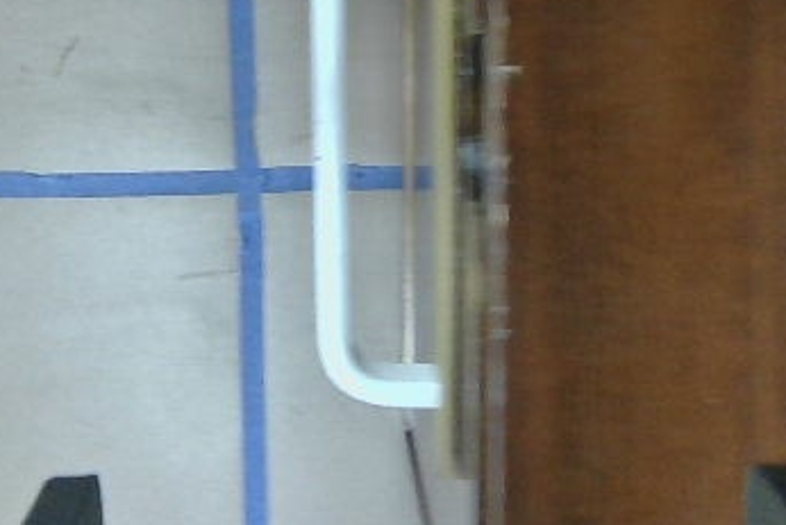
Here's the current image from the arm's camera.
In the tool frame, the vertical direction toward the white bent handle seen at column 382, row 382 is down.
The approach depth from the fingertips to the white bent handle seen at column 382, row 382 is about 14.2 cm.
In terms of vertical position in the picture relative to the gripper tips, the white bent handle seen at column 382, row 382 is further up.
